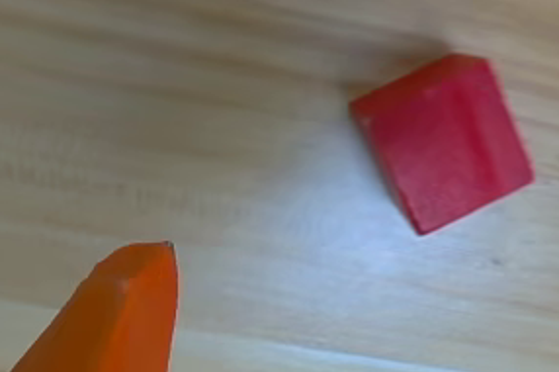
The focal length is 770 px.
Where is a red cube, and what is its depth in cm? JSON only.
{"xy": [440, 132], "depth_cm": 22.4}
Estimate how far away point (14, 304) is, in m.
0.260
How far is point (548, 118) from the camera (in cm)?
26.8
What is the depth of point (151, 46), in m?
0.245
